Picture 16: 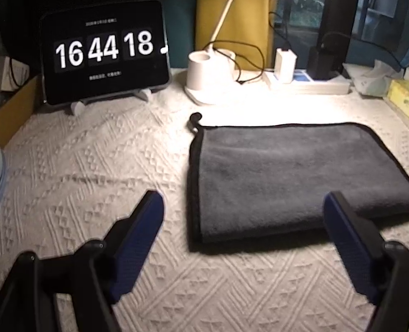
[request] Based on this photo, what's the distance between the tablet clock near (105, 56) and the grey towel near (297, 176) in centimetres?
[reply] 38.6
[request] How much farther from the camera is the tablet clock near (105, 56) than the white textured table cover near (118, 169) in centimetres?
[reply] 9.0
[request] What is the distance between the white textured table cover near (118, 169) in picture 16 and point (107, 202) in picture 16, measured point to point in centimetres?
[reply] 5.5
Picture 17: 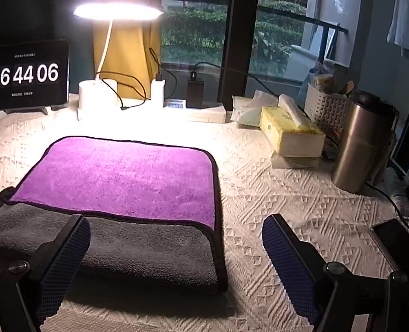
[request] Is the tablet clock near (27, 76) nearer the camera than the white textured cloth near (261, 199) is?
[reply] no
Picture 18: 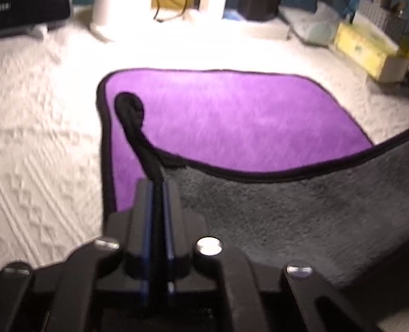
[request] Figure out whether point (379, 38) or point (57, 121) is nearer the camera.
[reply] point (57, 121)
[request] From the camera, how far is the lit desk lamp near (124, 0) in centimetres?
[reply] 34.9
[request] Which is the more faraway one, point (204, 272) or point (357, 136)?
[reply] point (357, 136)
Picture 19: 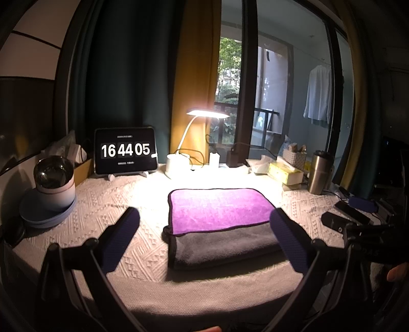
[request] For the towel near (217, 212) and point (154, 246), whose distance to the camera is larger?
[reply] towel near (217, 212)
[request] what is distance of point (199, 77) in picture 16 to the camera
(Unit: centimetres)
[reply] 44.2
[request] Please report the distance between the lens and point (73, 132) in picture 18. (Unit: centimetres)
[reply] 23.1
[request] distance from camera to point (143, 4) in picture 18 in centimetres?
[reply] 37.5
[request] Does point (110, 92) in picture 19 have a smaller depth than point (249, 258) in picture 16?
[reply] no
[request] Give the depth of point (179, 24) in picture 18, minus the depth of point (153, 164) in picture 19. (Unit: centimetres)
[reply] -14.3
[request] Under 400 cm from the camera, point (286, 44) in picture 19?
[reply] yes
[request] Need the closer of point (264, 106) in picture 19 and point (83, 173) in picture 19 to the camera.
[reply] point (83, 173) in picture 19
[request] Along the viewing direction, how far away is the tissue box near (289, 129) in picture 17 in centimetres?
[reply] 41.3
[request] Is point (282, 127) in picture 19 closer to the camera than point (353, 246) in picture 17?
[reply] no
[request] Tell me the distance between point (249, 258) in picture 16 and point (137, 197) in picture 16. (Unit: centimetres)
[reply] 14.4
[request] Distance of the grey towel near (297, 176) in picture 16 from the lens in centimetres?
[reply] 30.3
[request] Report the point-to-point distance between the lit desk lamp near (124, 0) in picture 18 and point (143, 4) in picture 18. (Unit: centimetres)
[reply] 3.5
